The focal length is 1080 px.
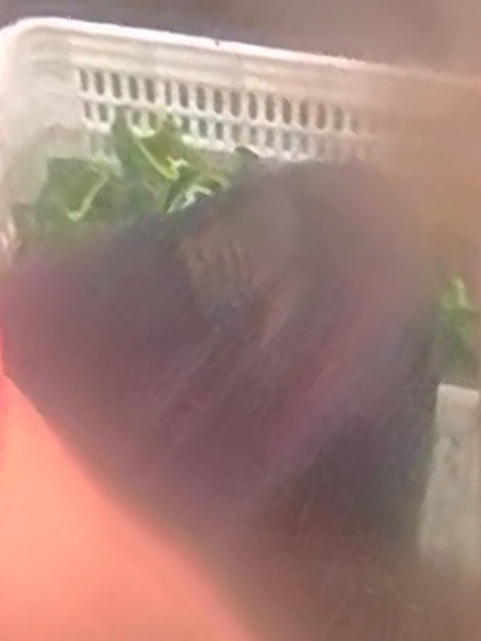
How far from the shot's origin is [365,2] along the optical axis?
1.407 metres

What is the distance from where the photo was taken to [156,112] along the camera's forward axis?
3.257ft

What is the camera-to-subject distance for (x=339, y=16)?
1.418m

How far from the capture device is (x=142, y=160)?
0.982m

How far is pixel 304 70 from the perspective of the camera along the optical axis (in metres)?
0.937

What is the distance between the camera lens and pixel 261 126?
37.83 inches

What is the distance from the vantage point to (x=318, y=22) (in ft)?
4.674

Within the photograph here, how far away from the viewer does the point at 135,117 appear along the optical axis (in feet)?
3.300
